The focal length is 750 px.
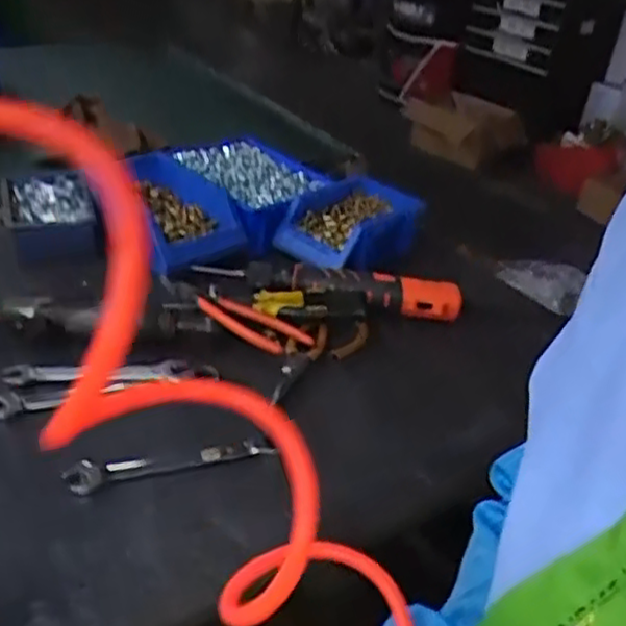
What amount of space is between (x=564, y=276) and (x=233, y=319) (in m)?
1.267

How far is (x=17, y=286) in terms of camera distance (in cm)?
84.4

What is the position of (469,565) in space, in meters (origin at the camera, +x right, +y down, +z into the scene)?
(0.091, 0.148, 0.437)

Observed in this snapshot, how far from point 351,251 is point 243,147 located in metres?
0.265

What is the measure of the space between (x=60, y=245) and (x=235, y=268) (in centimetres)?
19.7

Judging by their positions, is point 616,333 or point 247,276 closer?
point 616,333

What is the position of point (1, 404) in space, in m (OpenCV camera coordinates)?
(-0.259, 0.076, 0.620)

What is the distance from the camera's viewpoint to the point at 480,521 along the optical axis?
443 millimetres

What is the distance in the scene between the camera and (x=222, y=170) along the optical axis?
0.939 metres

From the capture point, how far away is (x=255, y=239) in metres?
0.842

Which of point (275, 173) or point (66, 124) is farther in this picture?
point (275, 173)

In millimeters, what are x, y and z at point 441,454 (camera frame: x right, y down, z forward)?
(98, 109, 575)

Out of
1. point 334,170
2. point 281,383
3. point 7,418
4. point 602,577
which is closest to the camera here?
point 602,577

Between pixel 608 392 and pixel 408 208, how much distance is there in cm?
59.8

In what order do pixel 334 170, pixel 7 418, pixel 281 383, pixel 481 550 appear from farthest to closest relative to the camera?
pixel 334 170 > pixel 281 383 > pixel 7 418 > pixel 481 550

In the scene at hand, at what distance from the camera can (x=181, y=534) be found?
0.513 m

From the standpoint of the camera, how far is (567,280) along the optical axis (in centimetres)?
178.8

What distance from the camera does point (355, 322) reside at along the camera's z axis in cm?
74.9

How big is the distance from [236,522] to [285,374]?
18.5cm

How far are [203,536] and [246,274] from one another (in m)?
0.345

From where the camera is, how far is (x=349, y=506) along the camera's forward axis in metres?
0.533

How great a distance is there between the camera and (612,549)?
0.782 feet

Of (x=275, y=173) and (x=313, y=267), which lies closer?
(x=313, y=267)
